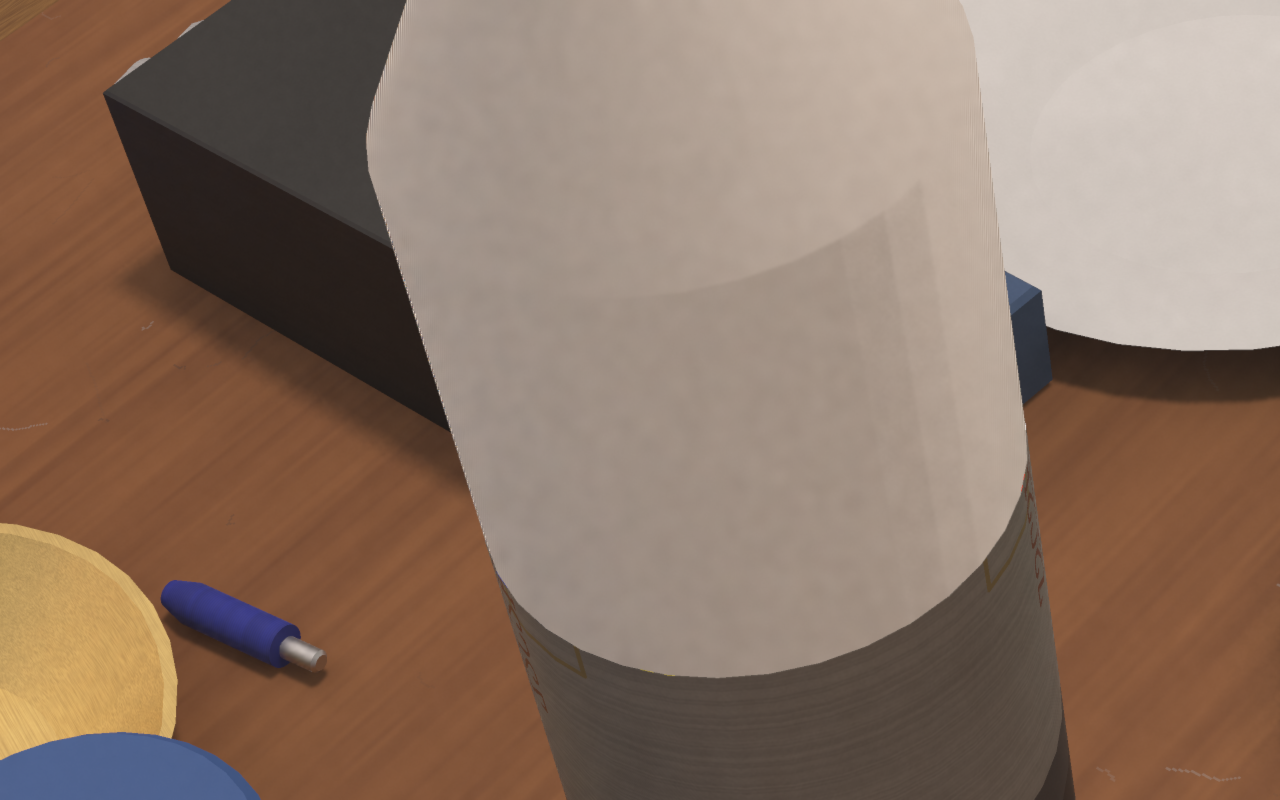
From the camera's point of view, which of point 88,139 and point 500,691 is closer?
point 500,691

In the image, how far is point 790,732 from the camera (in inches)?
18.22

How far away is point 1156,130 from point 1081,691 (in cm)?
17.9

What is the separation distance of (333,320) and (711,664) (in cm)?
30.6

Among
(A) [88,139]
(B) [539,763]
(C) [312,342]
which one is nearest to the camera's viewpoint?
(B) [539,763]

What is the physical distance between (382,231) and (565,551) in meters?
0.261

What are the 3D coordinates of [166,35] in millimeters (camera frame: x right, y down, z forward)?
(-137, -105, 876)

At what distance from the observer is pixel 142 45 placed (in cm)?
87.5

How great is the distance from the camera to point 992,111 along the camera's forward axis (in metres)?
0.770

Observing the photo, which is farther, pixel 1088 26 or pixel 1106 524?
pixel 1088 26

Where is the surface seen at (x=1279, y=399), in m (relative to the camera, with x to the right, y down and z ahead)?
(0.146, 0.000, 0.691)

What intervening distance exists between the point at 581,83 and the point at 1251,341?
32.5cm

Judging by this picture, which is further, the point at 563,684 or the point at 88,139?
the point at 88,139

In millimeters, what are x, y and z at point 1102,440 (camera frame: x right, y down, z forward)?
(105, 9, 692)

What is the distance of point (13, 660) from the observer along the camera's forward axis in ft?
2.278

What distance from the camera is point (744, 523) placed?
43.1 cm

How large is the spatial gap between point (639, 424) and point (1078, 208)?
34.6 cm

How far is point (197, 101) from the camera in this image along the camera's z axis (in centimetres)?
74.5

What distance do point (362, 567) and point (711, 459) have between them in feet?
0.967

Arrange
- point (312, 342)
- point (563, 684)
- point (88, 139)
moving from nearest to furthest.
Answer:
1. point (563, 684)
2. point (312, 342)
3. point (88, 139)

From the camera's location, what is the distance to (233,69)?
2.468 ft

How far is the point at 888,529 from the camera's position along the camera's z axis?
0.441m

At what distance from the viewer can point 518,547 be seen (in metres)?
0.457
